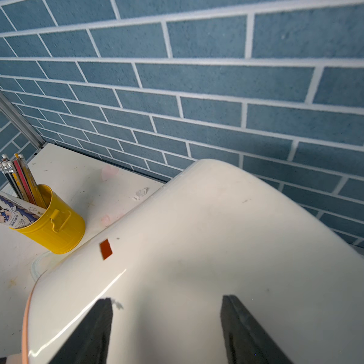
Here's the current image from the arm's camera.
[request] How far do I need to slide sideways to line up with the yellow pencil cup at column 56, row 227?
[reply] To line the gripper up with the yellow pencil cup at column 56, row 227, it needs to move 20.0 cm to the left.
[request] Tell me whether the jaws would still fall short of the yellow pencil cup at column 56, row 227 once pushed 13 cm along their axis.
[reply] Yes
